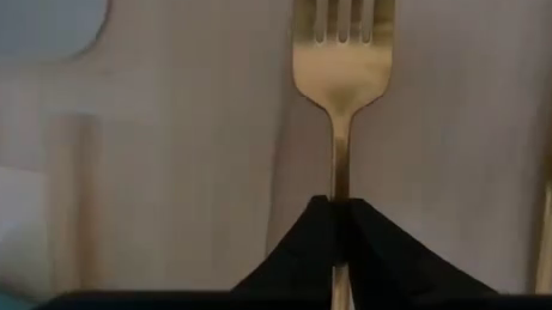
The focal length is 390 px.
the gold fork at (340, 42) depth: 10cm
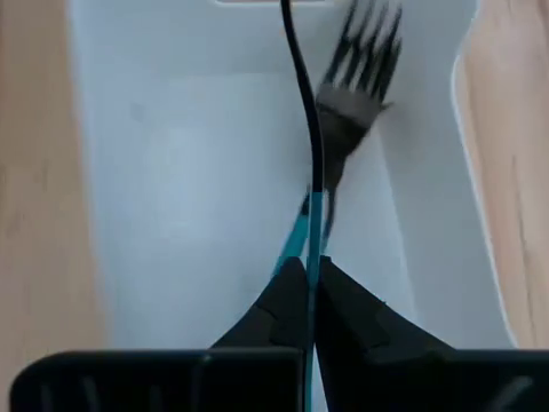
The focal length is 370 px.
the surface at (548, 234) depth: 22cm
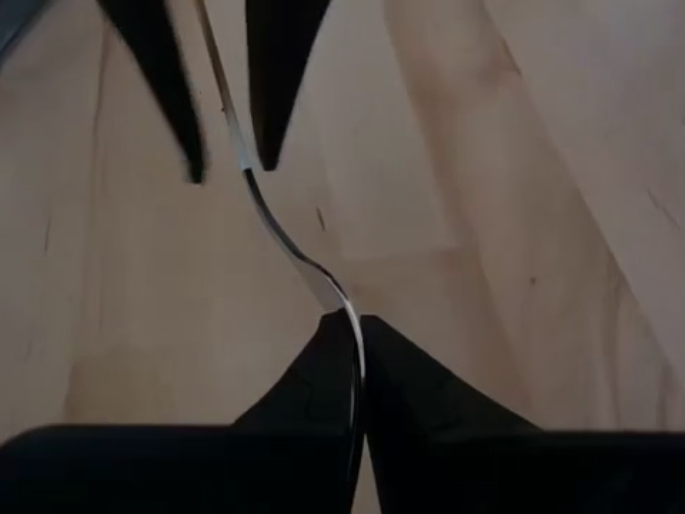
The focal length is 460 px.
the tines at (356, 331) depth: 10cm
